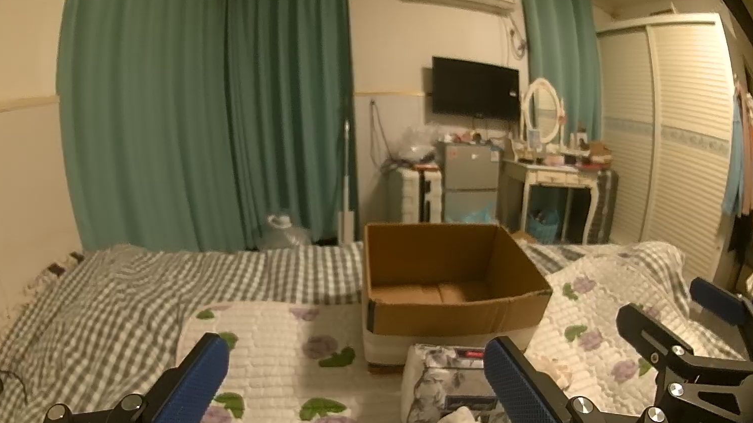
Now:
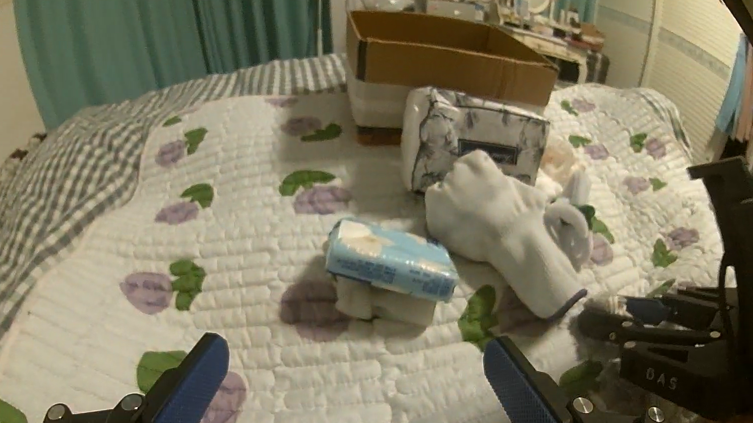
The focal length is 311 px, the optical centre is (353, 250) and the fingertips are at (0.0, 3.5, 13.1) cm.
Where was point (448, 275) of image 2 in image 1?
out of view
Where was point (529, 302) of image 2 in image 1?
out of view
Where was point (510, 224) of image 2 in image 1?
out of view
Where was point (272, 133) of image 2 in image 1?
[295, 354]
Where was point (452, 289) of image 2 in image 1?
out of view
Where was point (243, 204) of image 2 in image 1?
out of view
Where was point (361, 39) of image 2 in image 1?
[371, 298]
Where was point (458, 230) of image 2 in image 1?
out of view
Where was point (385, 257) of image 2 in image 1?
out of view
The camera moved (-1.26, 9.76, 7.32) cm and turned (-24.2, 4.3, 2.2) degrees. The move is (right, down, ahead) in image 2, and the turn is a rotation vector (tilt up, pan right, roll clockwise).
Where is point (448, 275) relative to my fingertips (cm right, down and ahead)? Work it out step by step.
Match in image 1: out of view, so can't triangulate
Estimated depth ≈ 16.1 cm
Right of the camera ≈ 5.1 cm
Down from the camera ≈ 1.3 cm
Offset = (right, down, depth) - fingertips = (5.1, 1.3, 16.1) - (0.0, 3.5, 13.1) = (5.1, -2.2, 3.0) cm
Between the fingers? no
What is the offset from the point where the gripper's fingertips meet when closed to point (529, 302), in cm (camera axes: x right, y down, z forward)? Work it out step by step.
Match in image 1: out of view, so can't triangulate
Estimated depth ≈ 16.7 cm
Right of the camera ≈ 10.8 cm
Down from the camera ≈ 3.2 cm
Offset = (right, down, depth) - fingertips = (10.8, 3.2, 16.7) - (0.0, 3.5, 13.1) = (10.8, -0.3, 3.6) cm
Between the fingers? no
